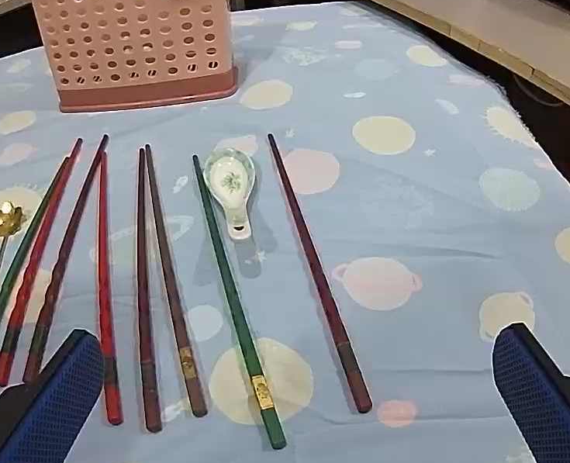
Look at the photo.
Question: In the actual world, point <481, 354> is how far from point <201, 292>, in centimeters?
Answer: About 16.9 centimeters, straight-line.

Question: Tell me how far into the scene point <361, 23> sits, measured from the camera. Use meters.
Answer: I'd say 0.567 meters.

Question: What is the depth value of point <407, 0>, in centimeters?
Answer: It's about 54.0 centimeters away.

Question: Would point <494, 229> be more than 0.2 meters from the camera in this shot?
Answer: yes

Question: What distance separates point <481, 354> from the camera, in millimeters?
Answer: Depth: 250 millimeters.

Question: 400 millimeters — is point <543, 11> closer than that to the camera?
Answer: no

